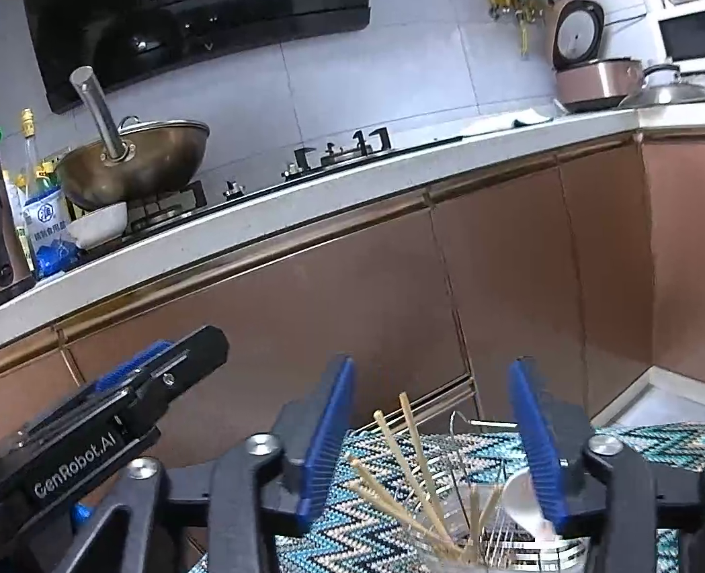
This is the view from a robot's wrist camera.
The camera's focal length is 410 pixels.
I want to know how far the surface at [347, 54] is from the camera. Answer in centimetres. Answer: 105.1 centimetres or so.
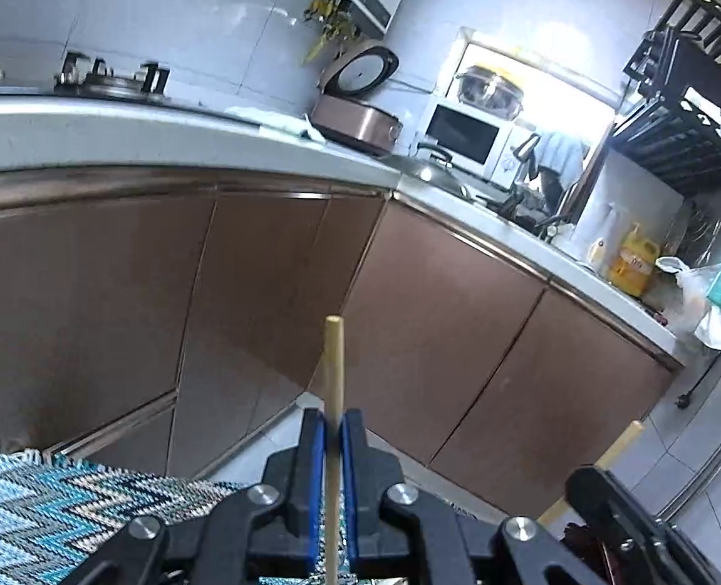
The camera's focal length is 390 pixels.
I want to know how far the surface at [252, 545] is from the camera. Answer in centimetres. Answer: 6.1 centimetres or so.
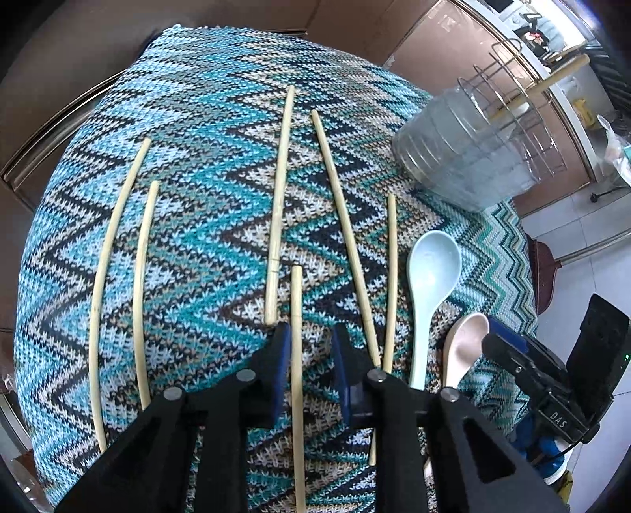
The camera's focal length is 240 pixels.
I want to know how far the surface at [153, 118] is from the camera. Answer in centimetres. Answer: 12.2 centimetres or so.
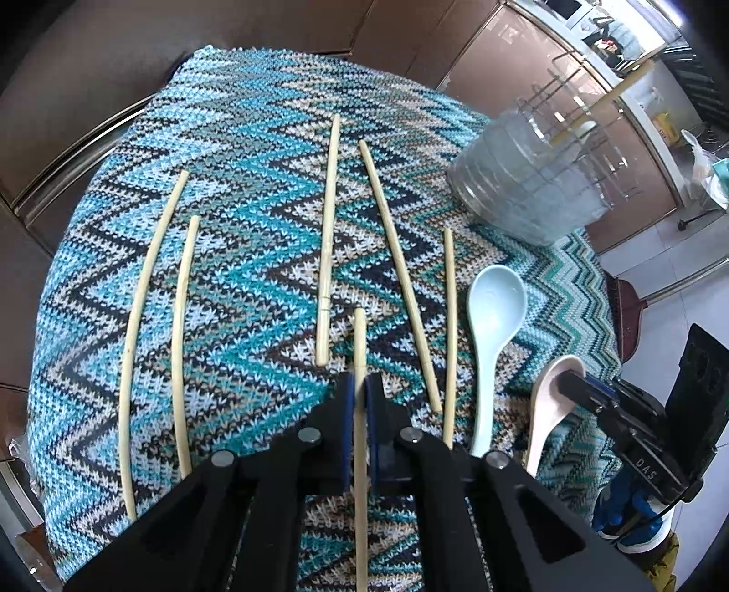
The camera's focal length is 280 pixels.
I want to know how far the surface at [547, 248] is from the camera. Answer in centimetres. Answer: 25.1 centimetres or so.
